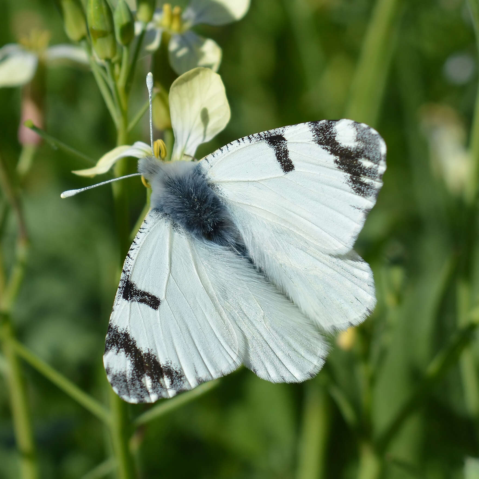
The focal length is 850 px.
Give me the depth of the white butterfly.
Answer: Depth: 3.8in.
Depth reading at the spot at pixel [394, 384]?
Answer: The camera is 5.0in from the spot at pixel [394, 384].
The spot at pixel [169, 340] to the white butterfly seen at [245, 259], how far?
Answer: About 0.6in apart.
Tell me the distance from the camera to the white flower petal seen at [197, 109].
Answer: Looks like 3.5in.
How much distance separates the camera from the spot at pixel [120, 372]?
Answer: Roughly 3.2in from the viewpoint.
